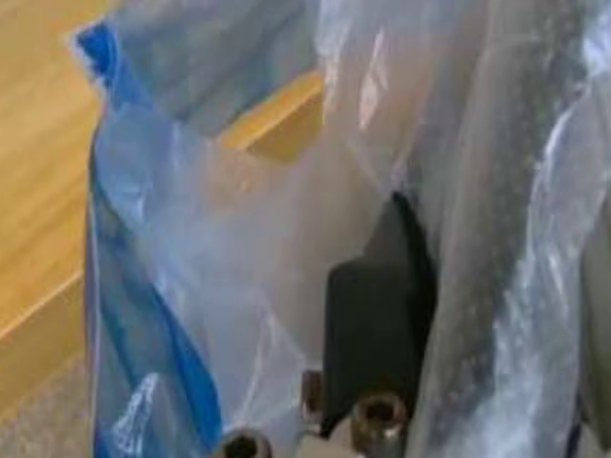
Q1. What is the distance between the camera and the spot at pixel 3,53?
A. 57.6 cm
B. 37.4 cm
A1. B

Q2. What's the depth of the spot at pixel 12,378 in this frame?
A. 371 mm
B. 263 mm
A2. A

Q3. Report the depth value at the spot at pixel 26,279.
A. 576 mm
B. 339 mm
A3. B

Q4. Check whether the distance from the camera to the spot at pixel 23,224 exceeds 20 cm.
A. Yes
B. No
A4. A

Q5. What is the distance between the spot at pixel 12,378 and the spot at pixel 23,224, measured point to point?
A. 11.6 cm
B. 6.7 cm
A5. B

